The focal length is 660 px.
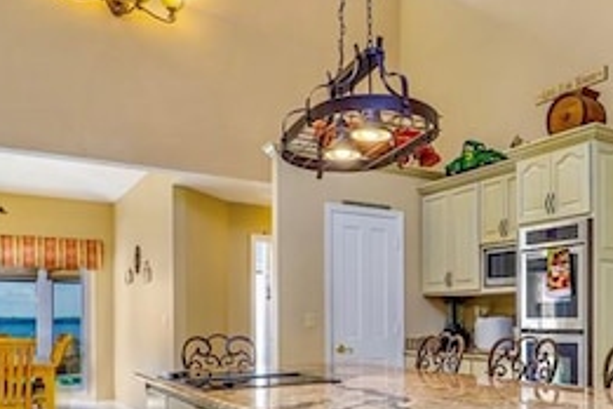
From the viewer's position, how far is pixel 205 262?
7585mm

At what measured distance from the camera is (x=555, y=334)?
156 inches

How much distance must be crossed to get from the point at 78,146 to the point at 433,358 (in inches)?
124

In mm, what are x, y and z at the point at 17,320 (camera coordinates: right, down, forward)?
(-3708, 1649, 9761)

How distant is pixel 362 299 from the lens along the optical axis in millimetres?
5436

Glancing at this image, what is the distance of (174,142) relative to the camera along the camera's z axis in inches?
231

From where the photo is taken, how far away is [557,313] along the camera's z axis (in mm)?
3964

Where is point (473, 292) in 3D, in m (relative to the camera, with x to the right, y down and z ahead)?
(1.34, 0.70, 5.12)

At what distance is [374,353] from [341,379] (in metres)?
2.69

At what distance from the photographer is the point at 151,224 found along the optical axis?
26.5 feet

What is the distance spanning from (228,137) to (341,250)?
143 cm

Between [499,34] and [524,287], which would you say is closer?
[524,287]

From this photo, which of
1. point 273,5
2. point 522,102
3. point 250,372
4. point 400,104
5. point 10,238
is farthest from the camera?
point 10,238

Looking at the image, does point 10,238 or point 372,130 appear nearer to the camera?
point 372,130

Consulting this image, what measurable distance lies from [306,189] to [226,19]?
5.74 ft

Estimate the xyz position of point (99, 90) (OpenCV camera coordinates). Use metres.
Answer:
(-1.47, -0.79, 5.72)

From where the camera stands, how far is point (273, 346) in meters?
5.18

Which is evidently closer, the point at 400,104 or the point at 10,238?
the point at 400,104

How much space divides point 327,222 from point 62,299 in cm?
569

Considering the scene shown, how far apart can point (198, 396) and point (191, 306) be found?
508cm

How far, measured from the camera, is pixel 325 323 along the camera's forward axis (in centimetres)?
528

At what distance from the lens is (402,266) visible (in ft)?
18.5

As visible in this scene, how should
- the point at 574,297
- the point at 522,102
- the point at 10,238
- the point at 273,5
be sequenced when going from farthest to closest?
the point at 10,238, the point at 273,5, the point at 522,102, the point at 574,297
